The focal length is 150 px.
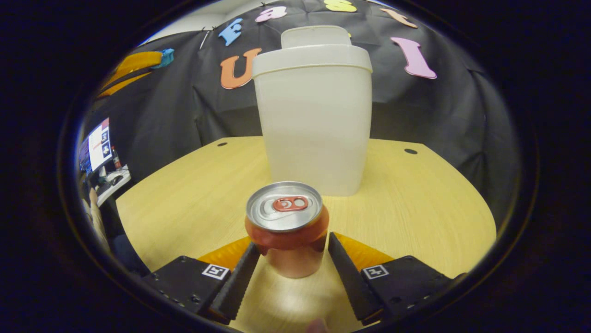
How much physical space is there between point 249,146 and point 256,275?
53.9cm

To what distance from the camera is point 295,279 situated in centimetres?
12.0

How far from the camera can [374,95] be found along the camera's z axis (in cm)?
47.5

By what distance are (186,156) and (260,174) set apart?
0.522m

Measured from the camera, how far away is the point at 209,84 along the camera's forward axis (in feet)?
2.224

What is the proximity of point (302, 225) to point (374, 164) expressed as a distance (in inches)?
13.66

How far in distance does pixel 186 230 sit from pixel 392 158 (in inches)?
21.59

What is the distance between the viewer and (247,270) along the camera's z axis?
8.4 centimetres

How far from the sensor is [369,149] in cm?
46.1

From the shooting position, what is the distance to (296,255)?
0.092 meters

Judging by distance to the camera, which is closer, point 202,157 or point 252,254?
point 252,254

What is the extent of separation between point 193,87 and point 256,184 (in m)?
1.044

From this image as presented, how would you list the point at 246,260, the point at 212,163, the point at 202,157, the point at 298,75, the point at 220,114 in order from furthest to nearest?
the point at 220,114
the point at 202,157
the point at 212,163
the point at 298,75
the point at 246,260

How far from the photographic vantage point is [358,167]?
236mm

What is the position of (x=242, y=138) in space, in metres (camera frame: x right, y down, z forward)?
(-0.300, -0.202, 0.740)

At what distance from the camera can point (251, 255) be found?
3.94 inches

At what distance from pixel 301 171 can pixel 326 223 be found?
0.570ft

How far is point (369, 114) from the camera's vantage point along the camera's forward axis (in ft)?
0.636

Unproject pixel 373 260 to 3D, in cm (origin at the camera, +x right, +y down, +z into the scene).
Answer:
(5.7, 7.5, 7.9)

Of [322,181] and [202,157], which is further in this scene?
[202,157]

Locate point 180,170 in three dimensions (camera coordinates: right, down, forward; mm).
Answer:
(-451, 0, 435)

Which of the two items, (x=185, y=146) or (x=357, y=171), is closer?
(x=357, y=171)

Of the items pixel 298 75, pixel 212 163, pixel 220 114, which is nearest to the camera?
pixel 298 75
